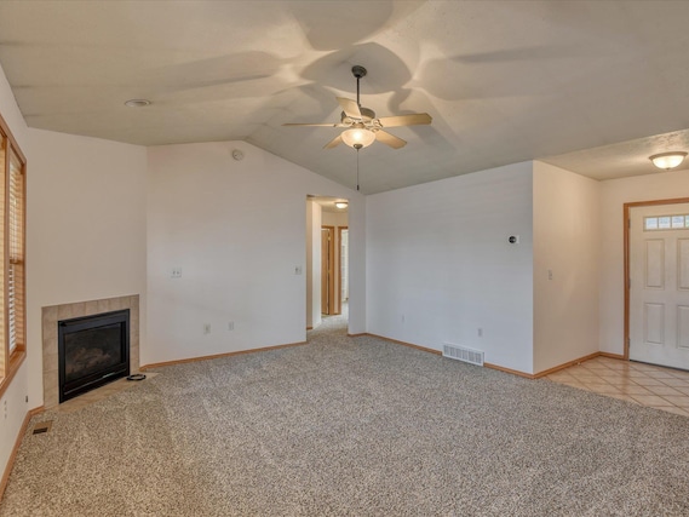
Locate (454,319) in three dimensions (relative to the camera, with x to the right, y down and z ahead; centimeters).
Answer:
(155, 84, 508)

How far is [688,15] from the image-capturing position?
2031 mm

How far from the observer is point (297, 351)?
18.2 ft

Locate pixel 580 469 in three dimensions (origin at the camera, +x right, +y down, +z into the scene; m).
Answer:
(1.57, 1.40, 2.38)

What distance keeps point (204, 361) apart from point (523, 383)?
13.3ft

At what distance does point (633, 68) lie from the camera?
2485 millimetres

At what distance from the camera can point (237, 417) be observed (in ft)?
10.8

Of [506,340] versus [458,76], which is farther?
[506,340]

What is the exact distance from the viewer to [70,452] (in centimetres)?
278

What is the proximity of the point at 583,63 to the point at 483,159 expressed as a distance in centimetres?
181

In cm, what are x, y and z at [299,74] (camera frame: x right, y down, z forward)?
(-38, -158, 317)

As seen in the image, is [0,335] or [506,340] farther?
[506,340]

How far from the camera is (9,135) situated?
2.61 meters

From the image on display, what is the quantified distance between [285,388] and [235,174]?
313 cm

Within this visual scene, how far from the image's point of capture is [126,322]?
449 cm

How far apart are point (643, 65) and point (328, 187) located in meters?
4.44

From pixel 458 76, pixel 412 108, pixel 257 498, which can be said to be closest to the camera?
pixel 257 498

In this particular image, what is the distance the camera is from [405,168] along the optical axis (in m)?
5.11

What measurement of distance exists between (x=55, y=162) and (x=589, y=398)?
5739mm

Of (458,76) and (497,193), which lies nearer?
(458,76)

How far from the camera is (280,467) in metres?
2.49

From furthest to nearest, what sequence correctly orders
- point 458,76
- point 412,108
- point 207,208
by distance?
point 207,208 → point 412,108 → point 458,76

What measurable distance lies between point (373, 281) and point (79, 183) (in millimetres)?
4357
